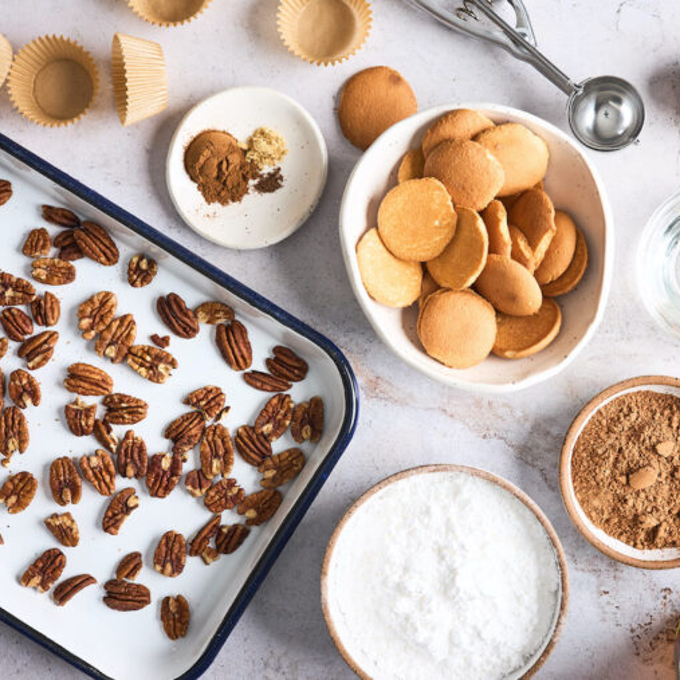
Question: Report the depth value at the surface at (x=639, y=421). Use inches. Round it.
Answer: 24

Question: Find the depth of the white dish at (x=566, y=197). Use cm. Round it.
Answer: 61

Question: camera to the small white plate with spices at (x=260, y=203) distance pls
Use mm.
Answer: 623

